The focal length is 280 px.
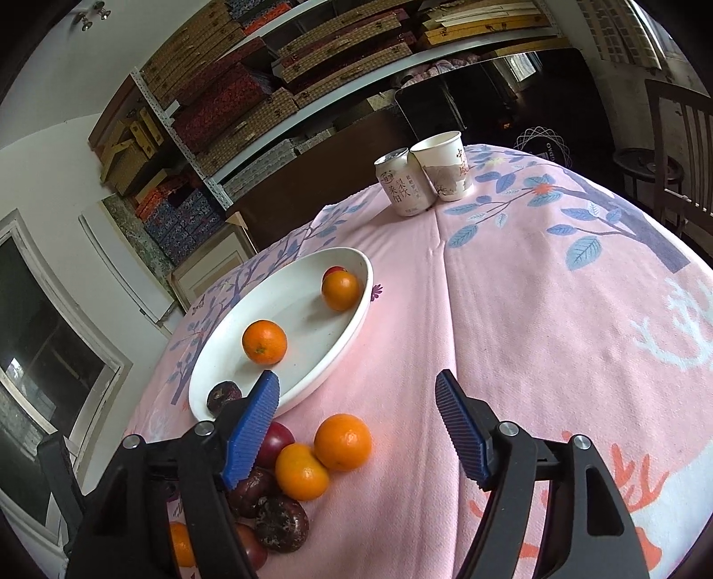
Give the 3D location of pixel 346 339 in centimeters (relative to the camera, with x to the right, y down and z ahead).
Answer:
(-0.8, 2.6, 19.8)

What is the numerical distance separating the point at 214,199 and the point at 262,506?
56.52 inches

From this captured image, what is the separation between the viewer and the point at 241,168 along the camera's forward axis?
110.8cm

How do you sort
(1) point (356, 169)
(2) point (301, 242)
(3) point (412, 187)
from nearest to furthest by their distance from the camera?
(3) point (412, 187) → (2) point (301, 242) → (1) point (356, 169)

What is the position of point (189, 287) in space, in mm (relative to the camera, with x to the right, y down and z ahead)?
(-949, -95, 1329)

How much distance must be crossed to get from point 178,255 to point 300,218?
86.6 centimetres

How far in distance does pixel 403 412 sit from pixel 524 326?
0.10m

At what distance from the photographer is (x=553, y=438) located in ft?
0.33

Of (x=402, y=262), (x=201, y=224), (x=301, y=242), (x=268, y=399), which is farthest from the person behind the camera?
(x=201, y=224)

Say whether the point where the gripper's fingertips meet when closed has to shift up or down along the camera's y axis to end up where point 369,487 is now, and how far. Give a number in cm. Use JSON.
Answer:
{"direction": "down", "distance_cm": 7.5}

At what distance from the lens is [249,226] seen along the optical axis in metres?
1.20

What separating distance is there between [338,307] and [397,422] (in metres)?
0.13

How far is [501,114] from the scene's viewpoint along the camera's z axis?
173.2 centimetres

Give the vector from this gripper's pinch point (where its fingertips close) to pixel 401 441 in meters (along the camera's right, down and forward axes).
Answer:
(0.025, 0.048, 0.024)

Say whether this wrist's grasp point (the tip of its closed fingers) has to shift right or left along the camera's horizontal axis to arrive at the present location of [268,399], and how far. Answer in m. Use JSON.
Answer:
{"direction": "left", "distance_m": 0.037}

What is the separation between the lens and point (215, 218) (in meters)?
1.27

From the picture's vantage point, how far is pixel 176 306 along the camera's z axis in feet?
4.59

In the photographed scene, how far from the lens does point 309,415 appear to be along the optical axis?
0.21m

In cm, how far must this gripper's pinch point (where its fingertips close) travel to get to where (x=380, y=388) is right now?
7.1

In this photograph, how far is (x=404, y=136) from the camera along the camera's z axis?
937 millimetres

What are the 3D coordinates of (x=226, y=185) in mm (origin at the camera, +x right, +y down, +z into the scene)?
(-642, -578, 1137)

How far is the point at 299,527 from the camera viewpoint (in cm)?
12.2

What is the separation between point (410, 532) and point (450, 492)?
0.03 m

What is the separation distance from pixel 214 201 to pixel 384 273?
129.4cm

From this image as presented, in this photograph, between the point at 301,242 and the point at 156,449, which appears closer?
the point at 156,449

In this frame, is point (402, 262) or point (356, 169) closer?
point (402, 262)

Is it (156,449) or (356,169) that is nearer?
(156,449)
